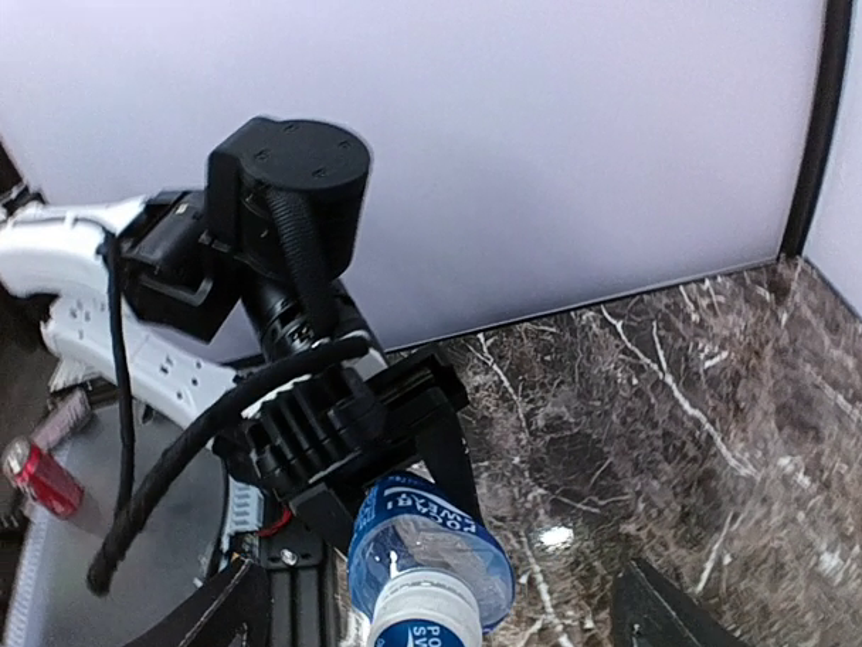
<question>teleop check: sideways distance from claw to the bottle cap at (427, 627)? Answer in a sentence.</question>
<answer>It comes to 4 mm left.</answer>
<question>Work out how far the bottle cap at (427, 627) is from the camera's viewpoint. Tell me briefly.</question>
<answer>107 mm, roughly.</answer>
<question>Homework: given the wrist camera view, must the robot's hand move up or down to point directly at the bottle cap at (427, 627)? Tell me briefly.</question>
<answer>Down, toward the bottle cap at (427, 627).</answer>
